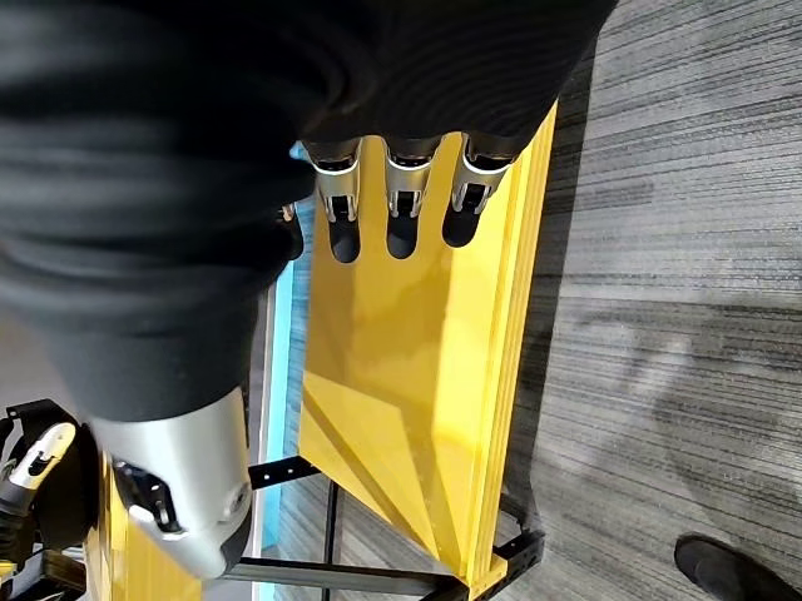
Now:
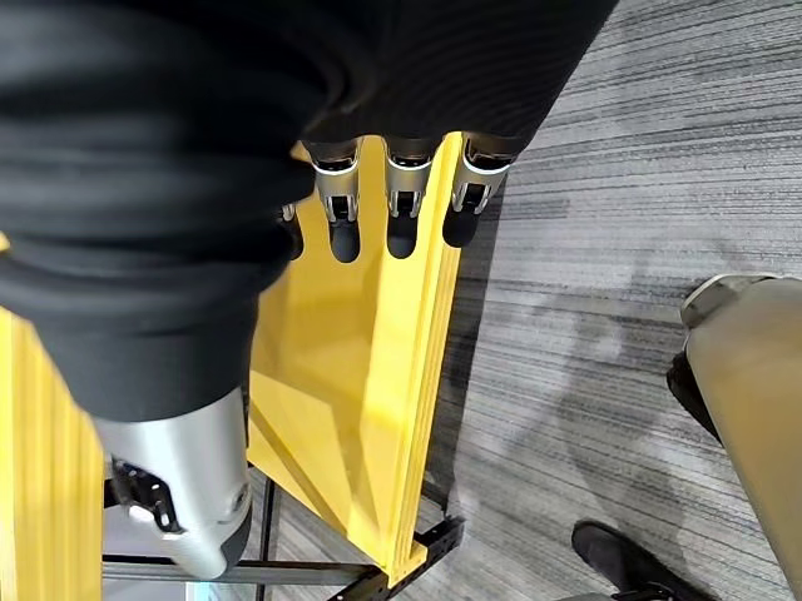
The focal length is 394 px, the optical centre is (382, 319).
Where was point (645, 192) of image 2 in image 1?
[743, 168]
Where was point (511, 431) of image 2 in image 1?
[597, 436]
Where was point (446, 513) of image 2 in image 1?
[524, 527]
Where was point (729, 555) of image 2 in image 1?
out of view
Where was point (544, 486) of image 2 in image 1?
[638, 497]
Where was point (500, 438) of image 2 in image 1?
[584, 445]
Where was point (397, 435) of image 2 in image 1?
[476, 435]
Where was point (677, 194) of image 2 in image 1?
[780, 168]
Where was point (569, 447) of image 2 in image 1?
[667, 453]
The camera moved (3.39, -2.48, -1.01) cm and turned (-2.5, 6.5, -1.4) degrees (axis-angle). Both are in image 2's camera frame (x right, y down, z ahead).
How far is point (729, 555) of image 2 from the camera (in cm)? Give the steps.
In image 1: out of view, so can't triangulate
Estimated depth ≈ 44.6 cm
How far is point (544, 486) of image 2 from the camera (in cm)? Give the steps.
In image 1: (638, 497)
Lens distortion: small
Corrected for the turn = (638, 497) rotated by (2.5, -6.5, 1.4) degrees = (571, 472)
Parallax in x = 571 - 544 = 27 px
Pixels from centre = 571 - 382 = 189 px
Depth = (focal length × move right - pixels from centre × move ahead) / parallax = (394 × 3.39 - 189 × (-1.01)) / 27 = (1335.66 - (-190.89)) / 27 = 1526.55 / 27 = 56.5 cm
